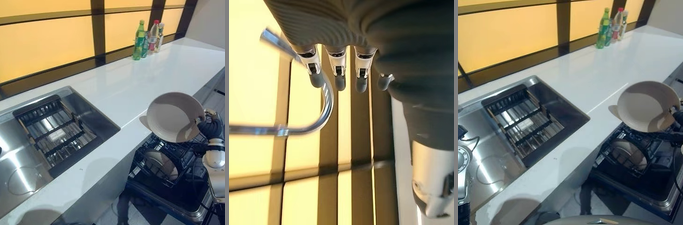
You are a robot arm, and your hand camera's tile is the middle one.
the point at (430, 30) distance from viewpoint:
50 mm.
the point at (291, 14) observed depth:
77 mm.
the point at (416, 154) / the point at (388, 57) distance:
57 mm.
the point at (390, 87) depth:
74 mm.
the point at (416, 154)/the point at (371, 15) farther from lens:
The point at (416, 154).
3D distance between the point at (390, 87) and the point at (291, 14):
61 mm.
